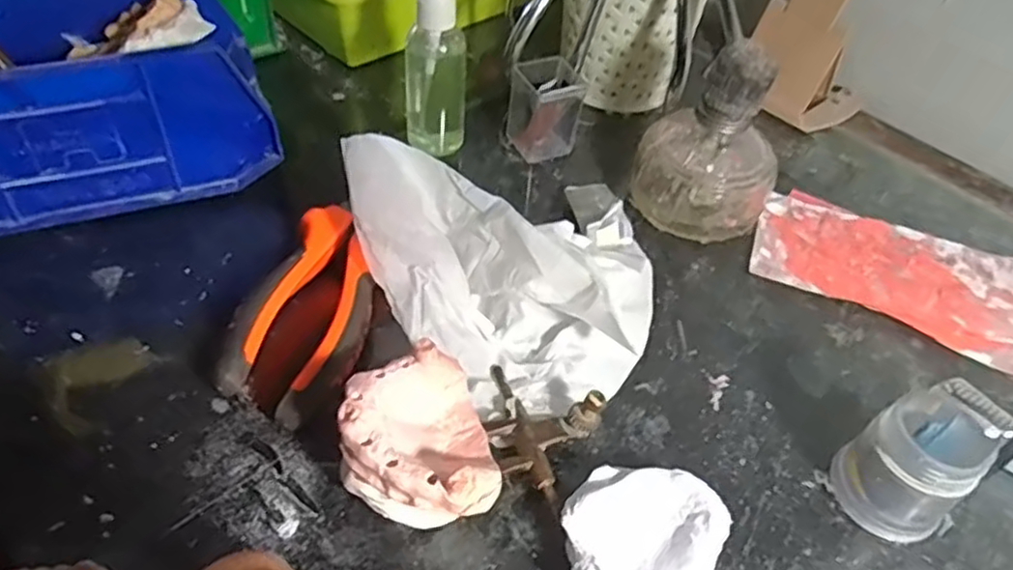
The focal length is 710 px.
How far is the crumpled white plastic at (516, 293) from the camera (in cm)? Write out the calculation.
Endpoints: (371, 275), (654, 277)
True size ≈ 13.5 cm
Size in pixels = √((654 - 371)² + (277 - 275)²) = 283 px
Depth = focal length · true size / size in pixels = 710 · 13.5 / 283 = 33.9 cm
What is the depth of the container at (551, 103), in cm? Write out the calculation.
Endpoints: (545, 57), (545, 160)
True size ≈ 6.3 cm
Size in pixels = 160 - 57 = 103 px
Depth = focal length · true size / size in pixels = 710 · 6.3 / 103 = 43.4 cm
